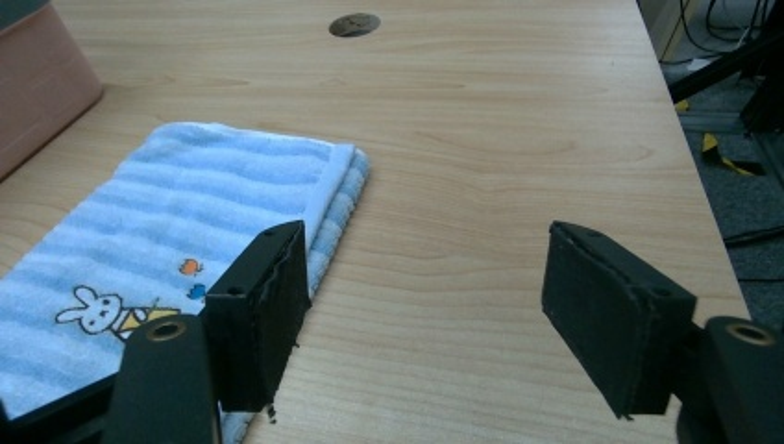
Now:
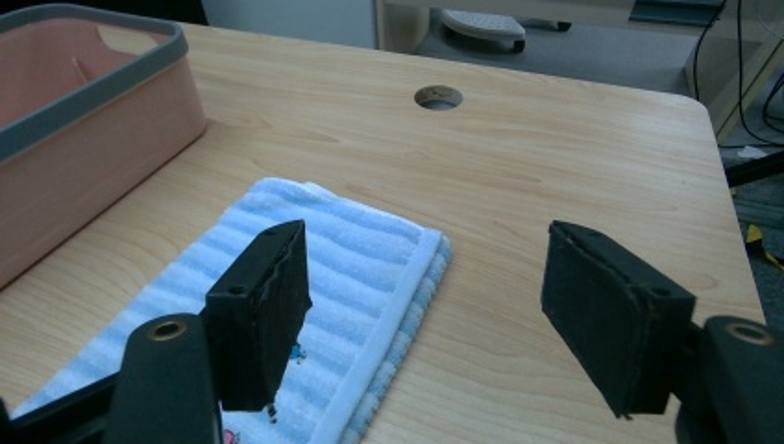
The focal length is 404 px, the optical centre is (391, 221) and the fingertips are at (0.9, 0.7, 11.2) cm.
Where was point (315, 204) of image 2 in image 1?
[217, 142]
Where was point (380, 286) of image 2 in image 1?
[291, 210]
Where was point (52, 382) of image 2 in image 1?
out of view
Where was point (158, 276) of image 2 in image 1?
[40, 242]
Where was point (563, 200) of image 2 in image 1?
[491, 101]
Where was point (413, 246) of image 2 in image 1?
[323, 163]
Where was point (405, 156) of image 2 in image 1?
[321, 85]
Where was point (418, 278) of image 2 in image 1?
[330, 194]
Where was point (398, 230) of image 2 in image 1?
[306, 150]
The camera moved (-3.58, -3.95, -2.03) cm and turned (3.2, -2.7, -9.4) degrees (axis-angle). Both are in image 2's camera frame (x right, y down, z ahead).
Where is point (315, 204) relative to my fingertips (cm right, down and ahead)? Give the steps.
Match in image 1: (217, 142)
Lens distortion: small
Without the rotation = (217, 142) rotated by (-3.2, 2.7, 9.4) degrees = (254, 141)
Shift in y = 141 - 204 = -63 px
Pixels from centre = 141 - 221 = -80 px
Depth = (focal length * move down - pixels from centre * move ahead) / shift = (404 * (-3.95) - (-80) * (-2.03)) / (-63) = (-1595.8 - 162.4) / (-63) = -1758.2 / (-63) = 27.9 cm
Right of the camera = (x - centre x) * depth / focal length = (315 - 391) * 27.9 / 404 = -5.2 cm
Down from the camera = (y - centre y) * depth / focal length = (204 - 221) * 27.9 / 404 = -1.2 cm
Offset = (right, down, depth) - fingertips = (-5.2, -1.2, 27.9) - (0.9, 0.7, 11.2) = (-6.1, -1.9, 16.7) cm
Would the fingertips close on that exact spot? no
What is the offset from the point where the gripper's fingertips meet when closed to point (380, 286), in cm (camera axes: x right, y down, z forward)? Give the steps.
Match in image 1: (291, 210)
Lens distortion: small
Without the rotation = (291, 210) rotated by (-3.2, 2.7, 9.4) degrees = (312, 218)
Shift in x = 312 - 380 = -68 px
Pixels from centre = 312 - 391 = -79 px
Depth = (focal length * move right - pixels from centre * move ahead) / shift = (404 * (-3.58) - (-79) * (-2.03)) / (-68) = (-1446.32 - 160.37) / (-68) = -1606.69 / (-68) = 23.6 cm
Right of the camera = (x - centre x) * depth / focal length = (380 - 391) * 23.6 / 404 = -0.6 cm
Down from the camera = (y - centre y) * depth / focal length = (286 - 221) * 23.6 / 404 = 3.8 cm
Offset = (right, down, depth) - fingertips = (-0.6, 3.8, 23.6) - (0.9, 0.7, 11.2) = (-1.5, 3.1, 12.4) cm
Would the fingertips close on that exact spot? no
